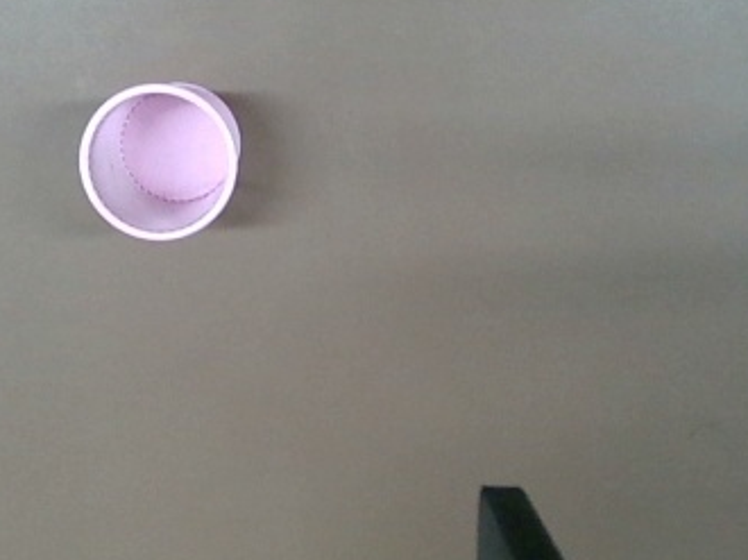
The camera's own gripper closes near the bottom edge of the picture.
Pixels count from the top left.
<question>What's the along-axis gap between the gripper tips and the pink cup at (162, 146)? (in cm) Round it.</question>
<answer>Approx. 43 cm</answer>
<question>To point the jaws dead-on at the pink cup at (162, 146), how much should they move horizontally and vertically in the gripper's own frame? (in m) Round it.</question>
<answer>Left by 0.07 m, up by 0.07 m</answer>
